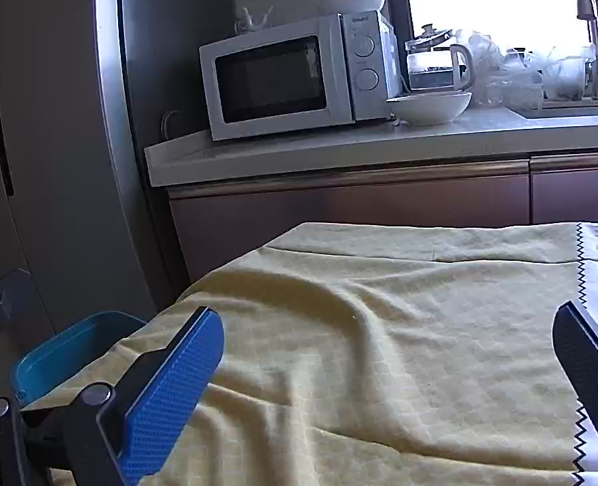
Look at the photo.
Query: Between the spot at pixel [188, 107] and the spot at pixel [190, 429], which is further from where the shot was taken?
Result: spot at pixel [188, 107]
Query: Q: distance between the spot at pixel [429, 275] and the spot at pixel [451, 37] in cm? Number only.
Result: 90.8
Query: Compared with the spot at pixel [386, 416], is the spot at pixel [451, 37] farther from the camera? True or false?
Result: True
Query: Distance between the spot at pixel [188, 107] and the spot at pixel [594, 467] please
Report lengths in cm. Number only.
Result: 105.5
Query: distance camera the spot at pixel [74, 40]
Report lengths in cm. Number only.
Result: 68.9
